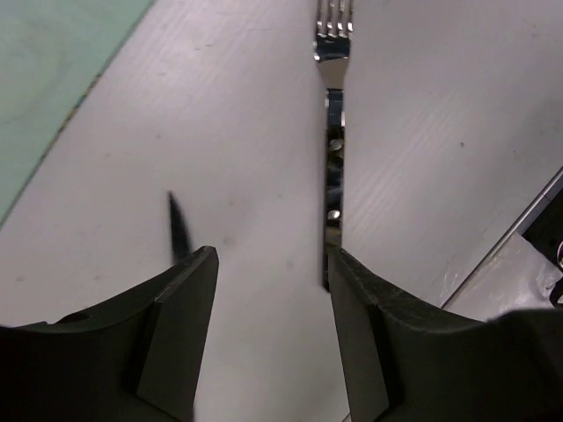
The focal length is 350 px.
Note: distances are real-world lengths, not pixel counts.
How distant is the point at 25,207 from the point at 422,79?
270 millimetres

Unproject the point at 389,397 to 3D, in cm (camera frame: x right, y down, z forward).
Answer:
(2.1, 3.7, 6.9)

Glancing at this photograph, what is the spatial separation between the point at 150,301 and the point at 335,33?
0.202 meters

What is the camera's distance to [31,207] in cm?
21.5

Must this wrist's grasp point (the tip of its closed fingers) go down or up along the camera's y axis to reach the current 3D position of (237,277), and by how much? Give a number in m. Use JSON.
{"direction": "down", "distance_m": 0.026}

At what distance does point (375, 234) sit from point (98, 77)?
0.205m

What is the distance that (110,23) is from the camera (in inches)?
7.96

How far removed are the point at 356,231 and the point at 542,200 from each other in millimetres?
143

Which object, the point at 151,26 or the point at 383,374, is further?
the point at 151,26

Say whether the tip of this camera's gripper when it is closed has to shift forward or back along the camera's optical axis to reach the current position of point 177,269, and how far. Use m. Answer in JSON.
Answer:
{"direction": "back", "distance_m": 0.037}

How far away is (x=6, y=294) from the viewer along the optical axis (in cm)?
22.3

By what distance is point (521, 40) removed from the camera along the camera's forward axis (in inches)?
9.13

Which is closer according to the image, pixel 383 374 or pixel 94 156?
pixel 383 374

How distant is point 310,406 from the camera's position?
263 mm

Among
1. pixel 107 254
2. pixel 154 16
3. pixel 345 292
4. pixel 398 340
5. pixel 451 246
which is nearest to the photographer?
pixel 398 340

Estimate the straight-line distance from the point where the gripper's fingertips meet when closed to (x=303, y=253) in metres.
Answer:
0.094

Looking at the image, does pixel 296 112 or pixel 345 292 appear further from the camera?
pixel 296 112

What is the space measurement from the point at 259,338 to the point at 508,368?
0.228 m

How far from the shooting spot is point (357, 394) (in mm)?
93

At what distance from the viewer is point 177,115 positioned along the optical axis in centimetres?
21.6

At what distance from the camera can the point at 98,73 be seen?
206mm

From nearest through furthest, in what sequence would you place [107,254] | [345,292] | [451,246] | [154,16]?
[345,292]
[154,16]
[107,254]
[451,246]

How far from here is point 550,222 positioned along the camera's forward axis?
10.02 inches

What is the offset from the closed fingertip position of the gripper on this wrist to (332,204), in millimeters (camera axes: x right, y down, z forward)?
(39, -24, 82)

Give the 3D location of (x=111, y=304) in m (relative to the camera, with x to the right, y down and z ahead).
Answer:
(-0.043, 0.022, 0.084)

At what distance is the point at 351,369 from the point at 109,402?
65 mm

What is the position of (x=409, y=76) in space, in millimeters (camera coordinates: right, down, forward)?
(84, -93, 228)
